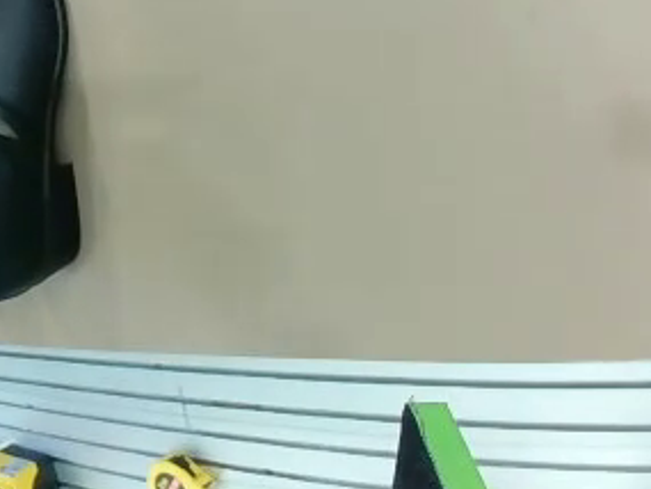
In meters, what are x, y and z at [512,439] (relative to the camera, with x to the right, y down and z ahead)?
(0.132, 0.133, 0.554)

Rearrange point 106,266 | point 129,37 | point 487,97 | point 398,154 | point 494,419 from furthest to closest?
point 494,419 → point 106,266 → point 129,37 → point 398,154 → point 487,97

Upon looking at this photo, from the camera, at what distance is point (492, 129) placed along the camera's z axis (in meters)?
0.36

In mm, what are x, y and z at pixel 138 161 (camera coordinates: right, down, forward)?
(-107, -48, 467)

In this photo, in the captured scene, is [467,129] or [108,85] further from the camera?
[108,85]

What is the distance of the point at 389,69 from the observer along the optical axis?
37.4cm

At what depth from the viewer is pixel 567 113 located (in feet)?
1.11

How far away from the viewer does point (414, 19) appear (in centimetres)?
36.0

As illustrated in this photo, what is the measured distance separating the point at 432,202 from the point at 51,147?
0.776 feet

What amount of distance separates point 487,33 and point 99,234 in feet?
0.91

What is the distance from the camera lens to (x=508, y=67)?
346 mm

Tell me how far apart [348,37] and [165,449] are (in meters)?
0.49

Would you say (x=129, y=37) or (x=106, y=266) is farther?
(x=106, y=266)

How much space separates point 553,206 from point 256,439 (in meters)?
0.40

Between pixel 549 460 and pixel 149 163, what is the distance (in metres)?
0.33

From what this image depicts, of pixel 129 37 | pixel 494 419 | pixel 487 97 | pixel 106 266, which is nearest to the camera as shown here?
pixel 487 97

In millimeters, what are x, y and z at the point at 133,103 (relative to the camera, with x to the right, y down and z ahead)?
(-108, -80, 456)

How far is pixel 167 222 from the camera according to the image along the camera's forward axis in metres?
0.47

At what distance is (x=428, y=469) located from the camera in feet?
0.42

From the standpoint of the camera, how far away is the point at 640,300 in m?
0.35

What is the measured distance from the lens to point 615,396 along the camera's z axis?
507mm

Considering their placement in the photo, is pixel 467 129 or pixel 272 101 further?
pixel 272 101

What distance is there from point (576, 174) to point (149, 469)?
0.56 m
